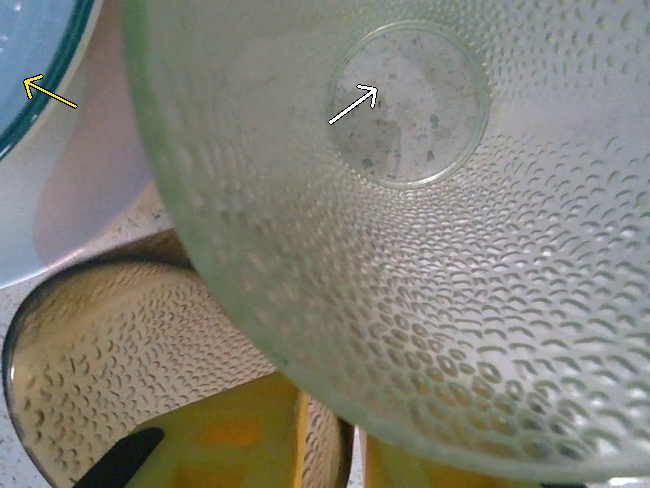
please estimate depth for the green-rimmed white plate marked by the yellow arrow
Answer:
0.098 m
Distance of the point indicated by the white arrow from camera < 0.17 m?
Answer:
Yes
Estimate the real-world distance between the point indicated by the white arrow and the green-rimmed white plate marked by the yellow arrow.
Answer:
0.100 m
